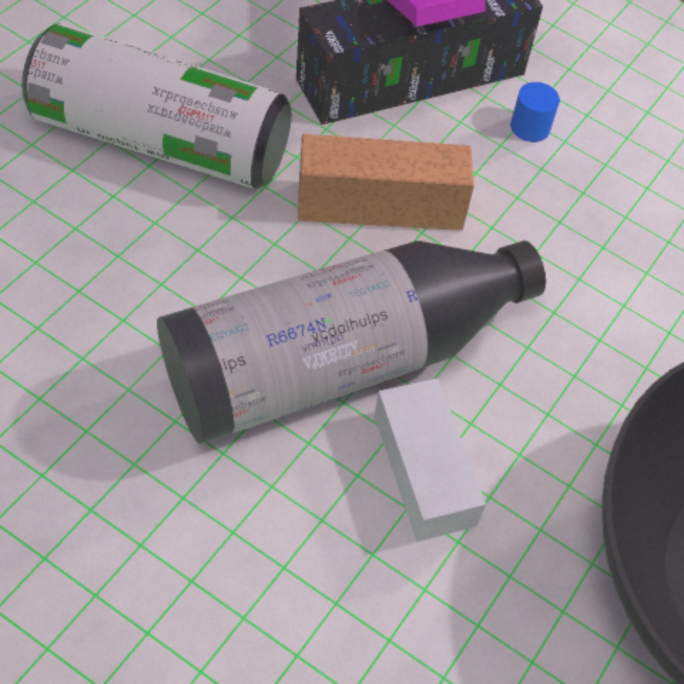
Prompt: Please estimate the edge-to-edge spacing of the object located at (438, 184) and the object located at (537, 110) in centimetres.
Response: 5.9 cm

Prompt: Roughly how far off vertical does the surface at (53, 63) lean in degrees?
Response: 59 deg

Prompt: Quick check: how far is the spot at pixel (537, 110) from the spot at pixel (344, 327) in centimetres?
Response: 21.5 cm

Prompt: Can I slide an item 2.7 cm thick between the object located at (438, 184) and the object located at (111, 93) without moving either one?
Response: no

